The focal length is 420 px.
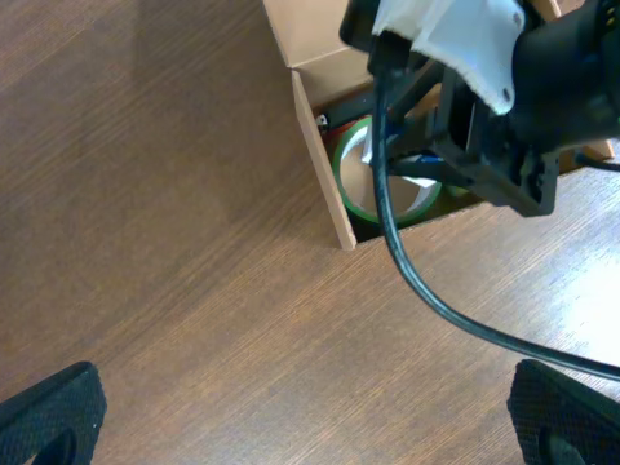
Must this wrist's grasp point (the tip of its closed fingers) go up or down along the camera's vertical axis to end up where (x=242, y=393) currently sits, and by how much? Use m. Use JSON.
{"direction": "down", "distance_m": 0.112}

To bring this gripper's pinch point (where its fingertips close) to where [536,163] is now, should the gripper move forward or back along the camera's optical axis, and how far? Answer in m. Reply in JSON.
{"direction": "forward", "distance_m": 0.106}

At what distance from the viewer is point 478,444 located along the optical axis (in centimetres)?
37.4

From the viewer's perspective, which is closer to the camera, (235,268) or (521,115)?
(521,115)

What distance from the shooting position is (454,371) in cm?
37.8

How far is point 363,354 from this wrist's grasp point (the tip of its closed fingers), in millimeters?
299

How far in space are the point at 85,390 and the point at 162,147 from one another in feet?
1.109

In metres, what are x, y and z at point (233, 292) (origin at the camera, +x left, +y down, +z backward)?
(0.070, 0.055, -0.385)

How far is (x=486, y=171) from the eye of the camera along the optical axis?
0.184 metres

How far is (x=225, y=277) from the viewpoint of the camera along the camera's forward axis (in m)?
0.386

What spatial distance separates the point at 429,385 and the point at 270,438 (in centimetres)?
15.2

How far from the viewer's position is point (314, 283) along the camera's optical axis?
0.384 m

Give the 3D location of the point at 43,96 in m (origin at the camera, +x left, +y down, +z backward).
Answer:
(0.254, -0.130, -0.399)

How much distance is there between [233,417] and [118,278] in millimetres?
166

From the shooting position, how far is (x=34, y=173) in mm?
395

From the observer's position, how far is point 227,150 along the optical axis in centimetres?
39.2

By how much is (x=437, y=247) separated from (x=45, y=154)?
0.377m

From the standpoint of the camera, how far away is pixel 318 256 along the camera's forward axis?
38.6 centimetres

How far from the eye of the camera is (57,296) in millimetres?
389

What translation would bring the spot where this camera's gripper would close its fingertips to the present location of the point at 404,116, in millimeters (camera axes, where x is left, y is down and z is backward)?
(-59, -106, -165)

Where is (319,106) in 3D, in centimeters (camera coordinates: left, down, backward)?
(-0.9, -11.5, -38.4)

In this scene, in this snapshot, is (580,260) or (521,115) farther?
(580,260)

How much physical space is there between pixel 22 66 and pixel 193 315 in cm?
29.0

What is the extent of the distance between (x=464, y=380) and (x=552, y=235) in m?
0.155
